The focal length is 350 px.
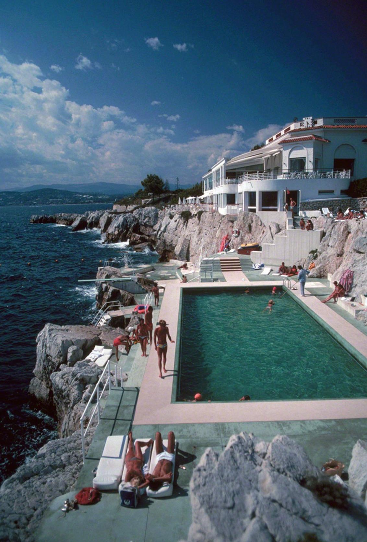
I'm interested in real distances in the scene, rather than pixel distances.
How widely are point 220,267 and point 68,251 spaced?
4151cm

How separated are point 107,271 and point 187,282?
8.52m

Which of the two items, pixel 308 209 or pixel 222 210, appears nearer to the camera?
pixel 308 209

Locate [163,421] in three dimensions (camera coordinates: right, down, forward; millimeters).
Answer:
(-447, 3367, 7902)

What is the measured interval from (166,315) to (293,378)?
19.4ft

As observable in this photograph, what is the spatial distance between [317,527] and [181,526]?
2573 mm

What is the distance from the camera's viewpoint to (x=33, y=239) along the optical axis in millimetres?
77812

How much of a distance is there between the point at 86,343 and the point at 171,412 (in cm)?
807

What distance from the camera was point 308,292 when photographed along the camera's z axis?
17391 mm

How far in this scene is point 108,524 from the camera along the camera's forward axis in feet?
17.4

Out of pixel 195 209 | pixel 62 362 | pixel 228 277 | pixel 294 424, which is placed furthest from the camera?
pixel 195 209

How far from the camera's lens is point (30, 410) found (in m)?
15.6

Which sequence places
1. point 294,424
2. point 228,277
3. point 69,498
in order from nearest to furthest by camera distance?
point 69,498 < point 294,424 < point 228,277

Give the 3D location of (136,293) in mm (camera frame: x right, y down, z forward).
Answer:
(-3213, 1524, 23859)

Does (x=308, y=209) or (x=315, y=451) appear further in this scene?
(x=308, y=209)

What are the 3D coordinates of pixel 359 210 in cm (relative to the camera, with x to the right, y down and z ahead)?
(1338, -463, 2688)

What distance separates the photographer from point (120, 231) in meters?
66.1

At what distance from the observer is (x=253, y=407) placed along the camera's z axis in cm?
837

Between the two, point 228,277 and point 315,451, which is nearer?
point 315,451

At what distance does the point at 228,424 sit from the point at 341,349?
6.07m

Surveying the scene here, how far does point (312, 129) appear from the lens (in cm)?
3184

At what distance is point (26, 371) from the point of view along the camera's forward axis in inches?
757

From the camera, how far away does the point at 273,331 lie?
45.0ft
